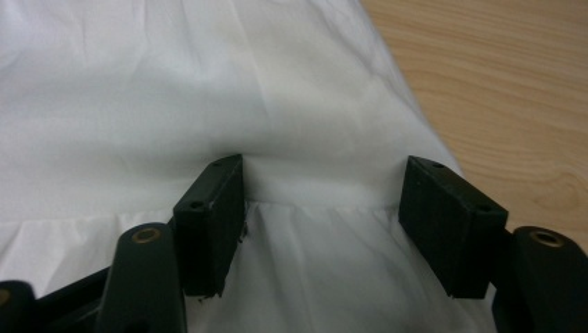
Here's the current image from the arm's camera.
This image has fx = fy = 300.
(1) Can you see whether point (x=459, y=63) or point (x=323, y=235) is farther from the camera?
Solution: Point (x=459, y=63).
(2) how far away is point (x=370, y=203) from point (x=190, y=226)
In centimeters, please. Roughly is fine.
Solution: Approx. 6cm.
(3) Depth of point (x=309, y=226) from the viewer (centimeters)? Roughly is fine.
Solution: Approx. 10cm.
(4) Along the viewing direction, how far away is point (x=370, y=203) (centimeters)? Roughly is fine.
Solution: Approx. 11cm.
(5) Distance of point (x=190, y=226) from the lens (centimeters)? Roughly is fine.
Solution: Approx. 7cm.
(6) what is distance of point (x=341, y=242) to the camera
In centimeters, please. Roughly is fine.
Solution: Approx. 9cm.
(7) I want to know how far point (x=308, y=318) is from the camera. In centimeters, please. Roughly is fine.
Solution: Approx. 8cm.
